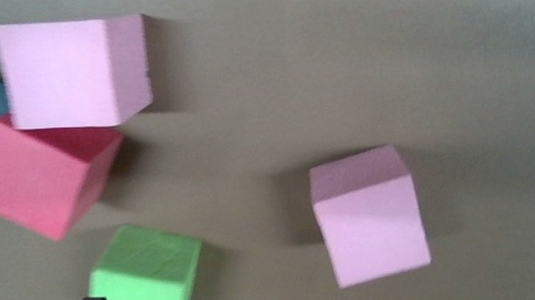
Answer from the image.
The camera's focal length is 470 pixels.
From the camera's spot, on which side of the green block located at column 145, row 272 should I tell someone to look for the pink block located at column 364, row 199, right or left?
=> Right
If a gripper meant to grasp the leftmost of the green block located at column 145, row 272 or the pink-red block located at column 43, row 177 in the image slipped onto the other one, which did it end up grasping?
=> The green block
Relative to the pink block located at column 364, row 199, is the camera's pointing error a leftward one?
=> Yes
